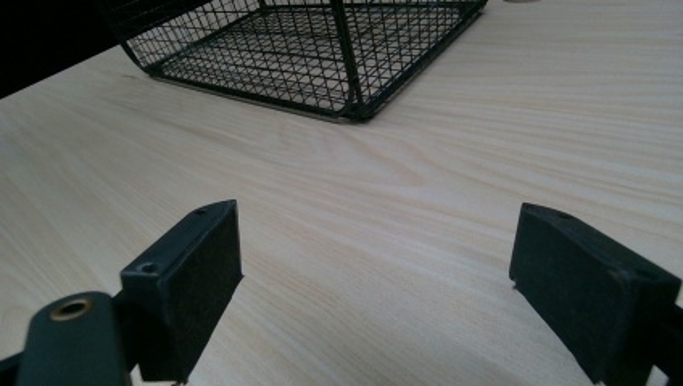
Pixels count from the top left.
camera depth of the spot at [466, 44]: 11.2 inches
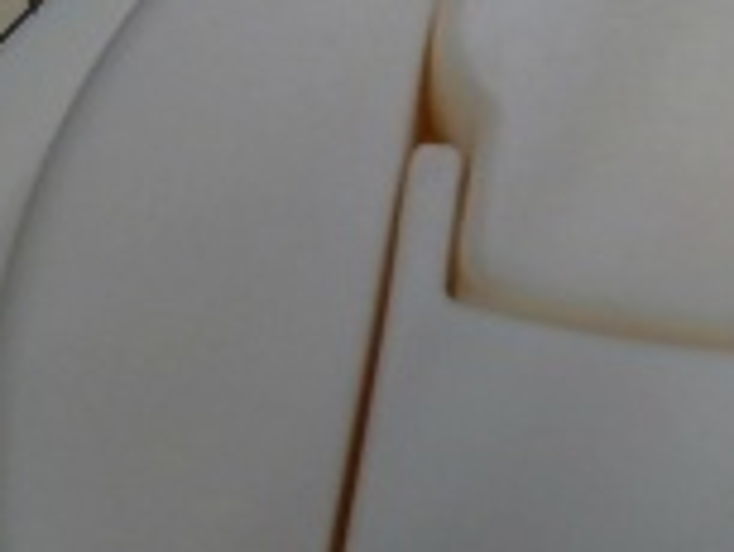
camera depth of the creamy white round flip lid at [616, 386]: 2.3 inches
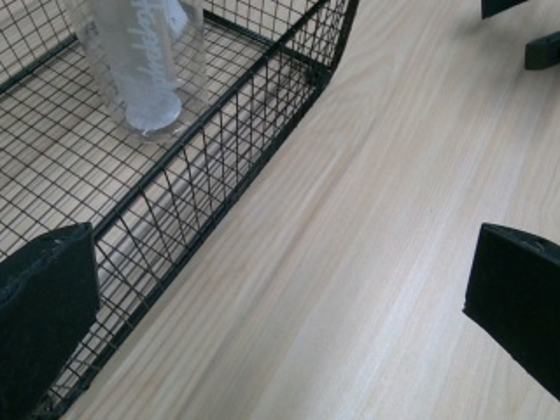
camera depth of the tumbler at [144, 60]: 7.9 inches
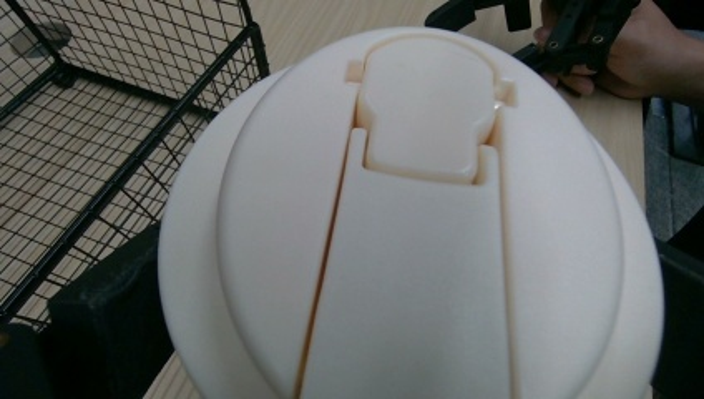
camera depth of the basket at [107, 108]: 11.4 inches
